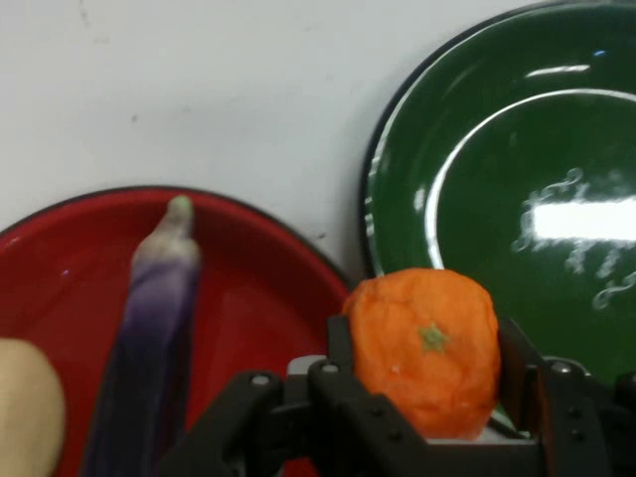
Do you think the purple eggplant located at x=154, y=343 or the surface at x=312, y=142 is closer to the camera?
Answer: The purple eggplant located at x=154, y=343.
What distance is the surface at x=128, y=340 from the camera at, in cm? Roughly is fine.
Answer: Roughly 26 cm.
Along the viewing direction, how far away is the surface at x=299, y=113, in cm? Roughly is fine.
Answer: Roughly 33 cm.
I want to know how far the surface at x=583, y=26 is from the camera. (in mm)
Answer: Roughly 297 mm.
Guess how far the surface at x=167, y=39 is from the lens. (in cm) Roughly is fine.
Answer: Roughly 35 cm.
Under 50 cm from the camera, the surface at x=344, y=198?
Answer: Yes.
